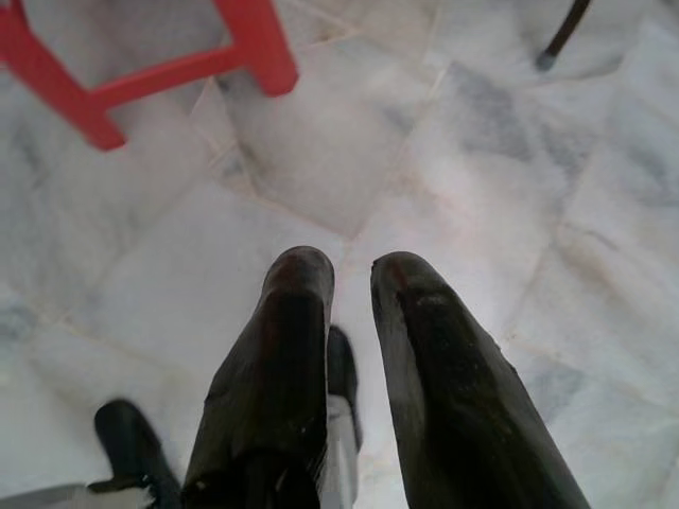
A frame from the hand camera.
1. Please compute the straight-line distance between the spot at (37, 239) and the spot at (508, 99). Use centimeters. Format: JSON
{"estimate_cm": 78.3}
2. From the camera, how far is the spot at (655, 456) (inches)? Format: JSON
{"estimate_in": 26.4}
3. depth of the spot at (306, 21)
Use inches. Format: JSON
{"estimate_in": 27.5}
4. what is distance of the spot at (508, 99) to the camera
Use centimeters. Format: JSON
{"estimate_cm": 69.7}
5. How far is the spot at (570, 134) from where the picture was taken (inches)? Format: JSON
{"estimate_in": 27.4}
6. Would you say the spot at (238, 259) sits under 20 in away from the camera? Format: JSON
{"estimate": false}
